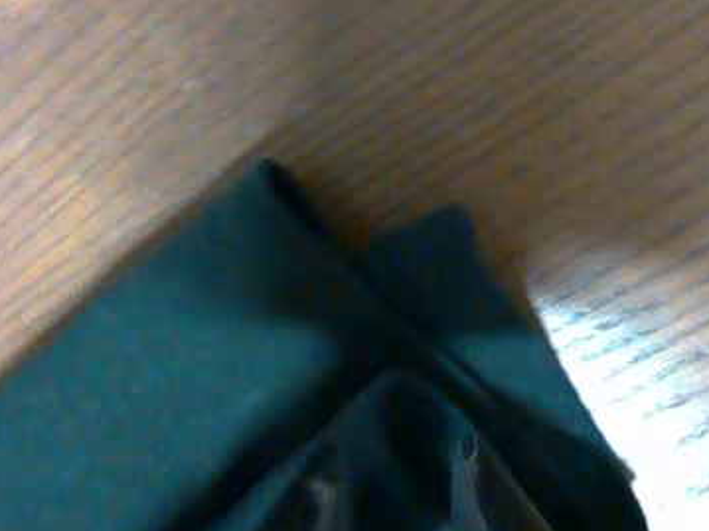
Which way is the fabric at x=289, y=437 from the gripper, left or right?
=> left
For this image, determine the depth of the fabric at x=289, y=437. Use centimeters.
=> 14.6cm
